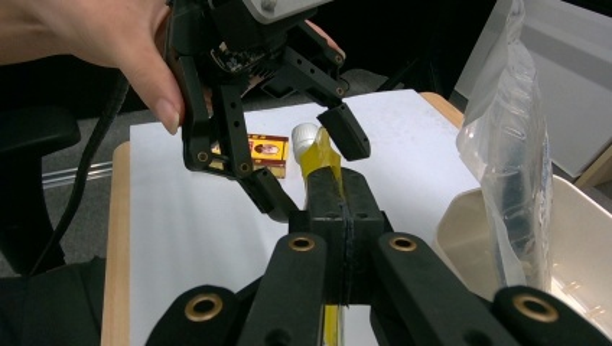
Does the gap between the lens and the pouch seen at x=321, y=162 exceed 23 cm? no
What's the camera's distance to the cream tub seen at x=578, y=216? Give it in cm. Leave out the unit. 29.7
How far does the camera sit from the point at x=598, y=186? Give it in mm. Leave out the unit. 1333
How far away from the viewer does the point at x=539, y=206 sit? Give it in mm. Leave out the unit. 192
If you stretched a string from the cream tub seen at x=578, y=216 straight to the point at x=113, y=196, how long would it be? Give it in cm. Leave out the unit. 50.0
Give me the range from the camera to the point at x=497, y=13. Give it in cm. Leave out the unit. 135.5
